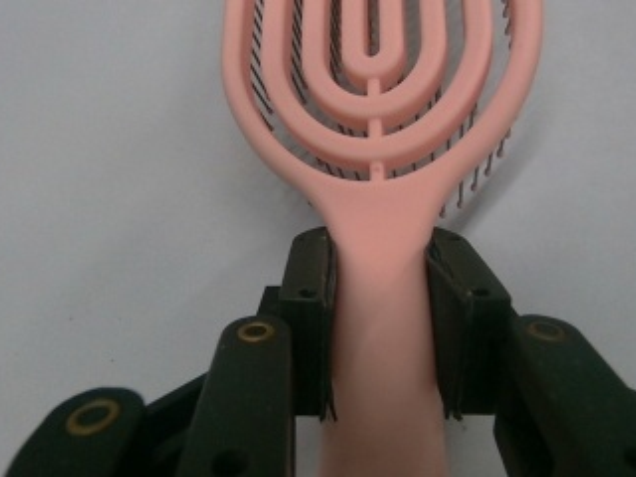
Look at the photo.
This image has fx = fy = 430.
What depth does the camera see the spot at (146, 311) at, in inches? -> About 4.7 in
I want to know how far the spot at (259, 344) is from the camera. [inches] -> About 2.6 in
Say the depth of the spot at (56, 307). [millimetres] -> About 122 mm
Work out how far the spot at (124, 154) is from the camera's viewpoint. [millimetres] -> About 136 mm
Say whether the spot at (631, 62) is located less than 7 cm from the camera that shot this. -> Nope
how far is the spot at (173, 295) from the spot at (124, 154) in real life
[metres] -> About 0.050 m
